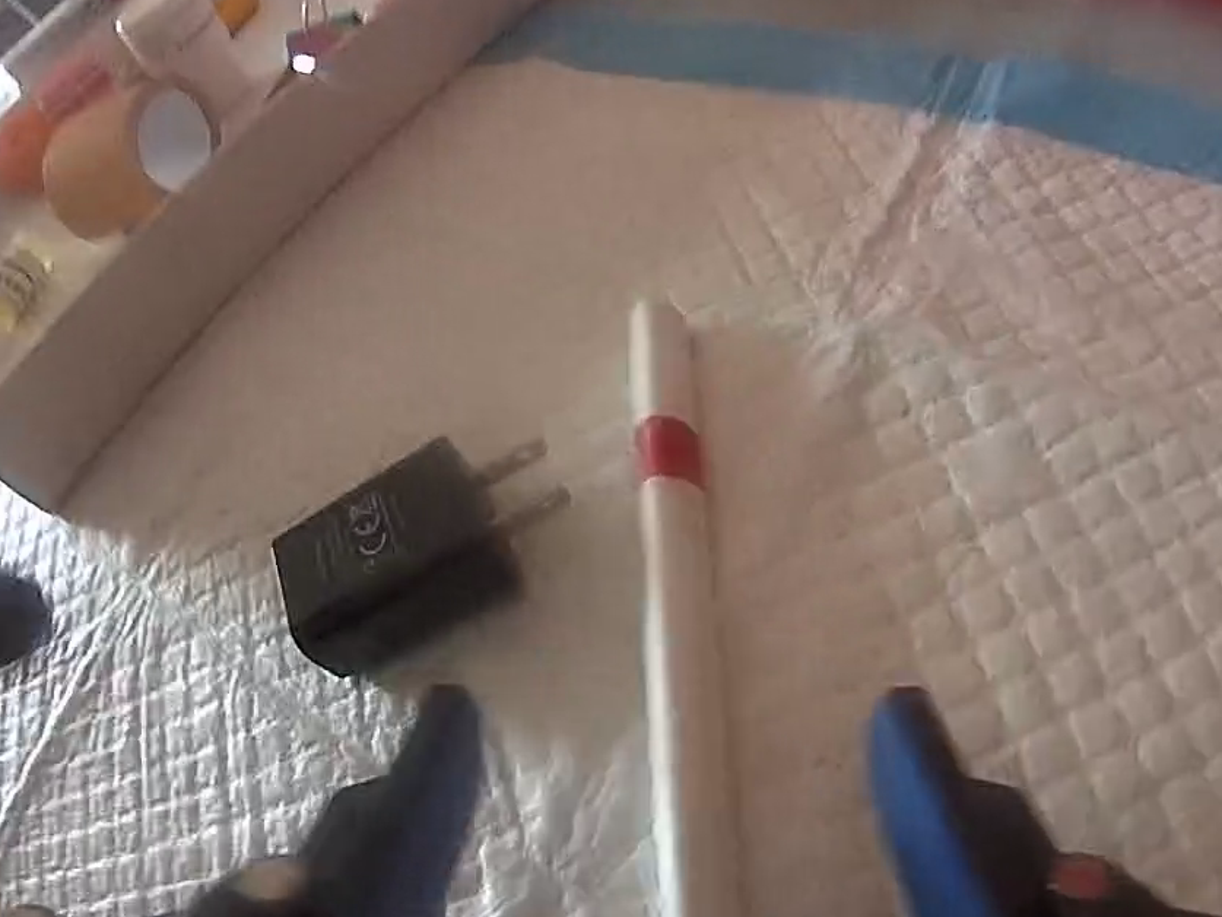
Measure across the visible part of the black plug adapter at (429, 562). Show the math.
Physical size ≈ 3.1 cm
Opposite edges: (381, 471), (461, 621)
Apparent size = √((461 − 381)² + (621 − 471)²) = 170 px
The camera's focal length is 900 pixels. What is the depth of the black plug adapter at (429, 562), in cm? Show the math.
Depth = focal length × physical size ÷ apparent size = 900 × 3.1 ÷ 170 = 16.4 cm
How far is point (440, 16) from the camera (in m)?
0.252
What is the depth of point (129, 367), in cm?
21.8
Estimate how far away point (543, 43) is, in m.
0.270
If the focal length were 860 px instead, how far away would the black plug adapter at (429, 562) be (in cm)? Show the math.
Depth = focal length × physical size ÷ apparent size = 860 × 3.1 ÷ 170 = 15.7 cm
